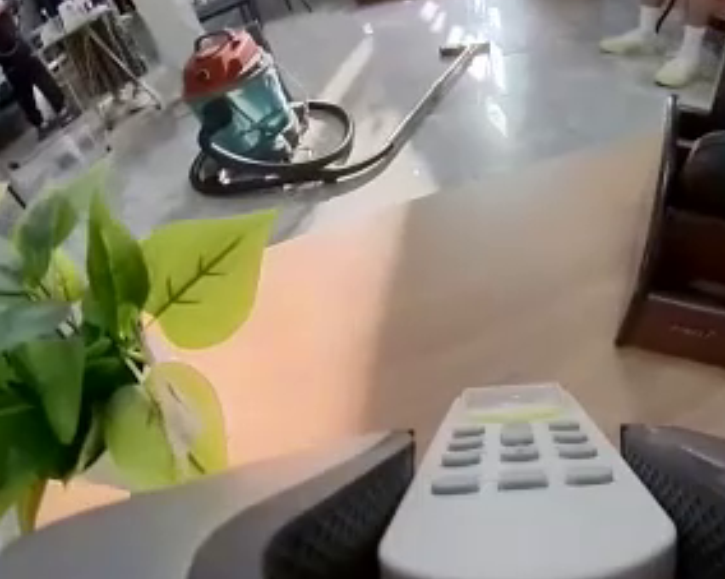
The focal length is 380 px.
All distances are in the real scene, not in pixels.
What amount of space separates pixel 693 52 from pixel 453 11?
1595mm

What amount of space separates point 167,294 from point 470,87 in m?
1.54

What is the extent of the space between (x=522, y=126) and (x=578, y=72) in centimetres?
51.3

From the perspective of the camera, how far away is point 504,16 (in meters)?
1.87

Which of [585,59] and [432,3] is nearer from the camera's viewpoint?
[585,59]

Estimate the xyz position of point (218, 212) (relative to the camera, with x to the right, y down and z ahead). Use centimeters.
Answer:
(-49.4, -24.7, 135.6)

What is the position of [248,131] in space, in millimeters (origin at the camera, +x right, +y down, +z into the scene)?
(-400, -510, 1291)

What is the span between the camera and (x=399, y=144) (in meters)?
1.27

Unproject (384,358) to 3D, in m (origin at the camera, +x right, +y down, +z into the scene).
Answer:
(0.014, 0.050, 0.286)

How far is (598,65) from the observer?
128.6 centimetres

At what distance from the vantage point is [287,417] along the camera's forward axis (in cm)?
28.6

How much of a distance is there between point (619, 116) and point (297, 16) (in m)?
2.84

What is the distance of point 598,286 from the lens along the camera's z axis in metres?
0.25

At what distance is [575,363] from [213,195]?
143.3 centimetres

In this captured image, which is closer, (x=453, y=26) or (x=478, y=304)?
(x=478, y=304)

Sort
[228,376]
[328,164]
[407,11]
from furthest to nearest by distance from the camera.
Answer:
[407,11] > [328,164] > [228,376]

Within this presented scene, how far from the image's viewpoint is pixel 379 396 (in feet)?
0.89

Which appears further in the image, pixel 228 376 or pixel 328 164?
pixel 328 164

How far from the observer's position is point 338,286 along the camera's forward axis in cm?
34.1

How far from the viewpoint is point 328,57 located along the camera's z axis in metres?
2.02

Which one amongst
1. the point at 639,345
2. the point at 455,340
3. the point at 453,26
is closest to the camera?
the point at 639,345

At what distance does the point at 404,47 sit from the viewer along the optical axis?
1.84m

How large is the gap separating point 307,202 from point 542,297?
3.419 ft
